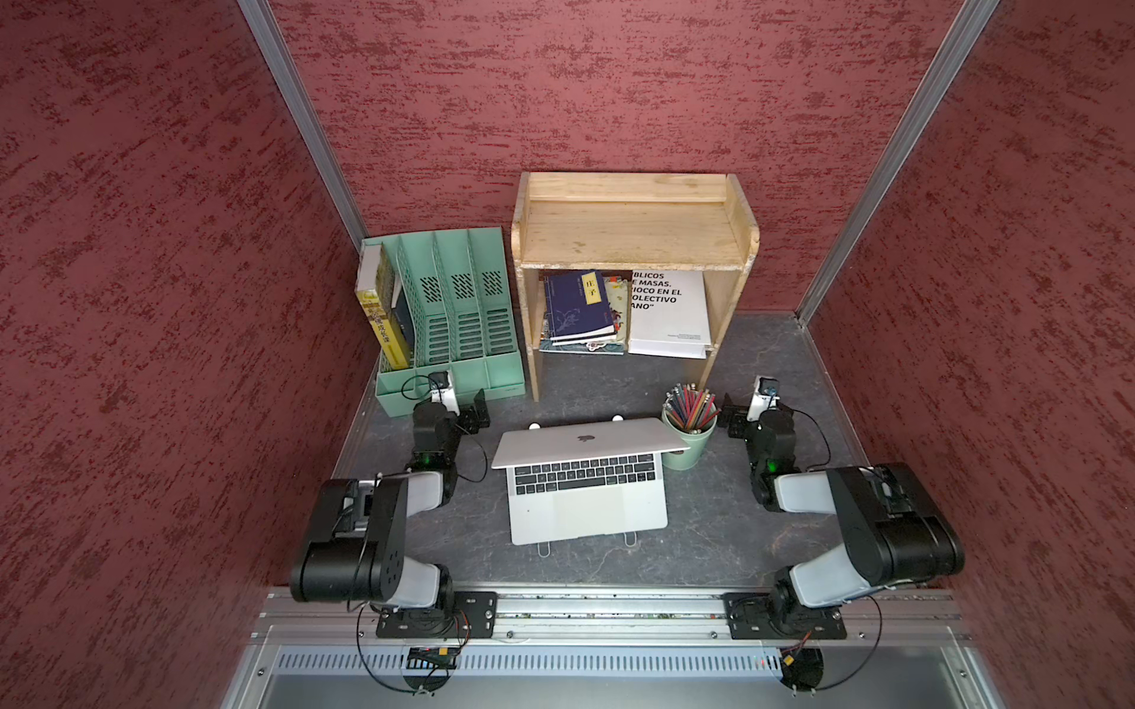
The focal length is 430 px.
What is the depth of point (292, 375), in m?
0.829
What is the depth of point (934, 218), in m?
0.814
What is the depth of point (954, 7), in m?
0.725
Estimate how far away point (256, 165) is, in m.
0.735
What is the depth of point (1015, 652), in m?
0.664
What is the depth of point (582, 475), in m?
0.840
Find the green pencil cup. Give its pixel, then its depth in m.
(677, 460), 0.916 m
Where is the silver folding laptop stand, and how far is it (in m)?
(544, 549), 0.815 m
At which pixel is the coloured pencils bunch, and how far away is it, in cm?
(694, 409), 87.8 cm
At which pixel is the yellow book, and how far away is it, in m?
(375, 285), 0.910 m
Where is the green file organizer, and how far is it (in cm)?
(457, 287), 117.3 cm
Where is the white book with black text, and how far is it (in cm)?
(669, 310), 88.5 cm
